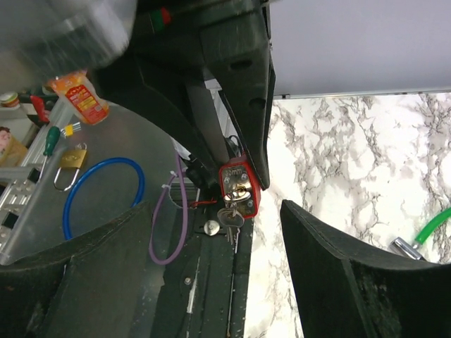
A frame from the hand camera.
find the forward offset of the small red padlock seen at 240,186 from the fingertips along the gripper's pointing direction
Around 16 millimeters to go.
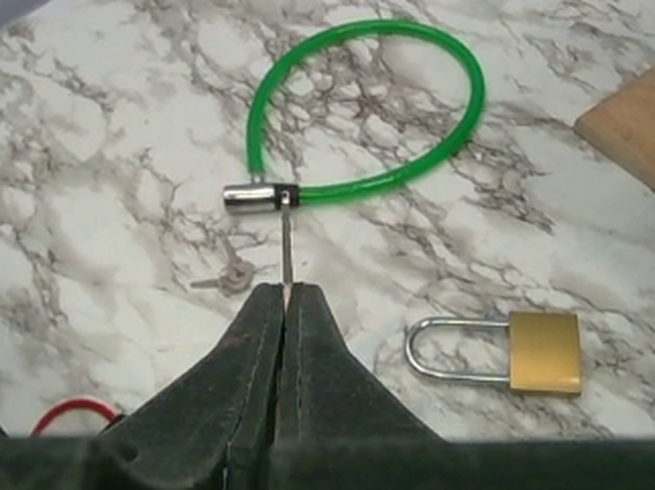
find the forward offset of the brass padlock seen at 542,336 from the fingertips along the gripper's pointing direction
Around 188 millimeters to go.
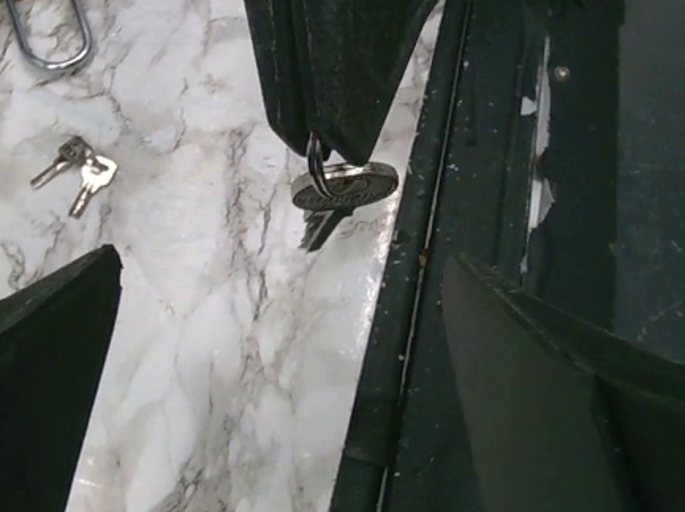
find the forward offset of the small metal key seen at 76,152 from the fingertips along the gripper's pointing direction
Around 181 millimeters to go.
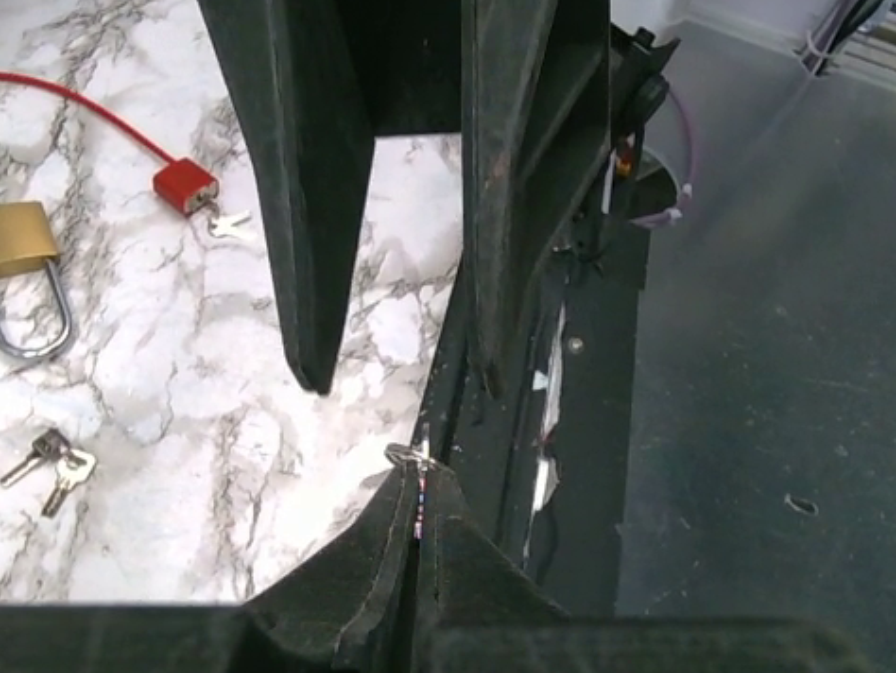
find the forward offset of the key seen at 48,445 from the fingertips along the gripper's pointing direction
Around 173 millimeters to go.
